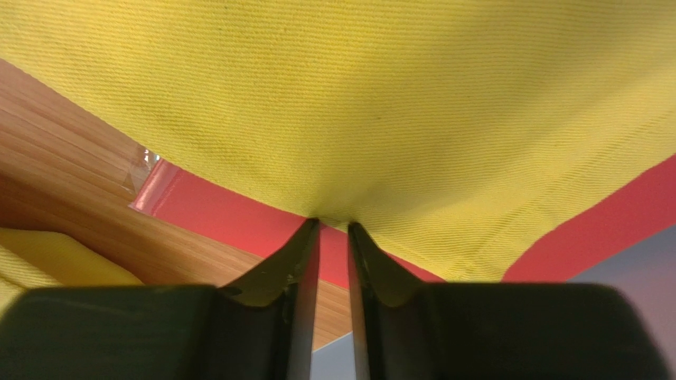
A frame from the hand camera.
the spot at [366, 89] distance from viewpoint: 0.109 m
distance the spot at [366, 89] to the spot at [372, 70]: 0.006 m
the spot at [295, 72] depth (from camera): 0.103 m
